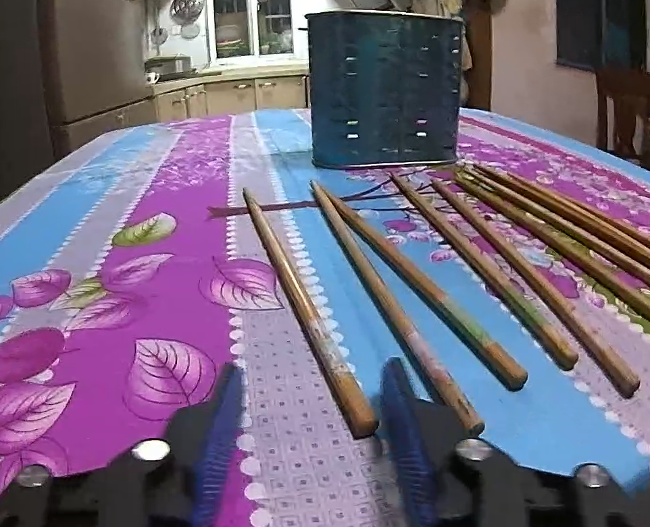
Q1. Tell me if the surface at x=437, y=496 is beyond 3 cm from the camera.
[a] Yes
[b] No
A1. [a] Yes

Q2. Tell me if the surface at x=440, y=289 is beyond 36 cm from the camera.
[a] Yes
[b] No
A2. [b] No

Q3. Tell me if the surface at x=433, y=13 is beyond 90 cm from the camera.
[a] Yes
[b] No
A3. [a] Yes

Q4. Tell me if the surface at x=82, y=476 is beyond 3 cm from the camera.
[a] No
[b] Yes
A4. [b] Yes

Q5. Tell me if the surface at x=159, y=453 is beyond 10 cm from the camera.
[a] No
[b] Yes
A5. [a] No

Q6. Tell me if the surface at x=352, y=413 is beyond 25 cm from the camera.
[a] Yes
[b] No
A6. [b] No

